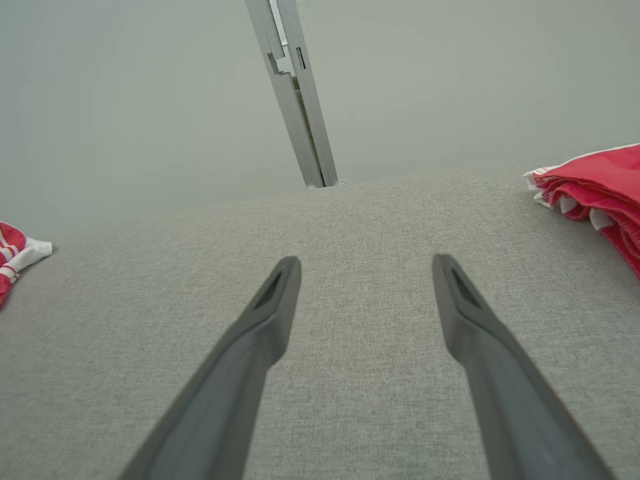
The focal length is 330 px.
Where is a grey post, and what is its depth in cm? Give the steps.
Pixel: (289, 93)
Endpoints: (275, 96), (315, 85)
Span in the image = √((315 - 275)² + (96 - 85)²) = 41 px
Physical span ≈ 8.0 cm
Depth = focal length · physical span / span in the image = 330 · 8.0 / 41 = 64.4 cm
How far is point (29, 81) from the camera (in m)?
0.644
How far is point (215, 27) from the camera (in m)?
0.568
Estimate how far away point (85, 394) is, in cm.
21.0
